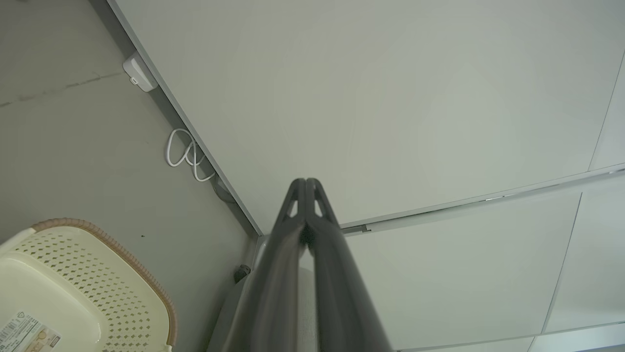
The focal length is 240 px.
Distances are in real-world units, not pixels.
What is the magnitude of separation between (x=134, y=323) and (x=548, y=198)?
3.906 feet

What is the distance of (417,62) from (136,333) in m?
0.83

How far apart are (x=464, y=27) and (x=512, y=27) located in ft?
0.37

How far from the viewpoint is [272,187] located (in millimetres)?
846

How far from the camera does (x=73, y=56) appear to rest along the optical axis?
507 millimetres

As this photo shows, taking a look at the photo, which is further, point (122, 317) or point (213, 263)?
point (213, 263)

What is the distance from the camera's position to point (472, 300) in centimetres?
111.9

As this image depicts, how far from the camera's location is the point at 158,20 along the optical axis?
57.9cm

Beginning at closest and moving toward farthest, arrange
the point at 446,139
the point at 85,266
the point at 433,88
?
the point at 85,266
the point at 433,88
the point at 446,139

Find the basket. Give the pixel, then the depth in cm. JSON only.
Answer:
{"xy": [97, 283], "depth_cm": 39.0}

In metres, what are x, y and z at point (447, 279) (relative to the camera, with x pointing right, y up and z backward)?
(0.602, -0.499, -1.047)

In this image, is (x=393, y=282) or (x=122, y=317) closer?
(x=122, y=317)

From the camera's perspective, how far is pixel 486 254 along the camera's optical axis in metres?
0.94

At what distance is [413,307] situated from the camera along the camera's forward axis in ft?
3.90

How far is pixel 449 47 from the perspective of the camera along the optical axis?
0.58 m

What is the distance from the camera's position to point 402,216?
2.933 feet

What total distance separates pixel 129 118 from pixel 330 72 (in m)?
0.54

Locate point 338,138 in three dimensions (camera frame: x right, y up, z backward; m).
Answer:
(0.081, 0.090, -0.729)
